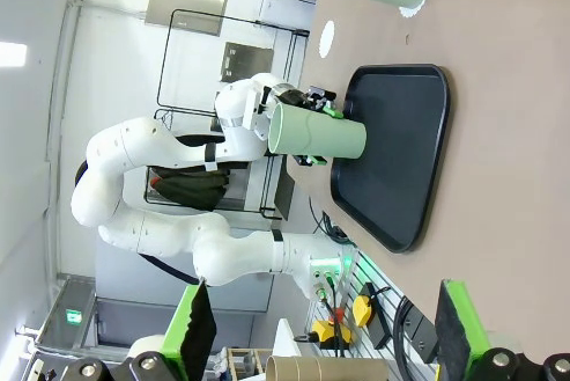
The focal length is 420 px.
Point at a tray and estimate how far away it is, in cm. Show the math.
Position in the image: (383, 189)
Opposite edges: (372, 234), (405, 65)
Span in pixels = √((405 − 372)² + (234 − 65)²) = 172 px
True span ≈ 26.6 cm
Depth = focal length × true span / span in pixels = 420 × 26.6 / 172 = 65.0 cm
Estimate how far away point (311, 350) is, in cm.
109.5
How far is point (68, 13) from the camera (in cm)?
332.4
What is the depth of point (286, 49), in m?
4.295
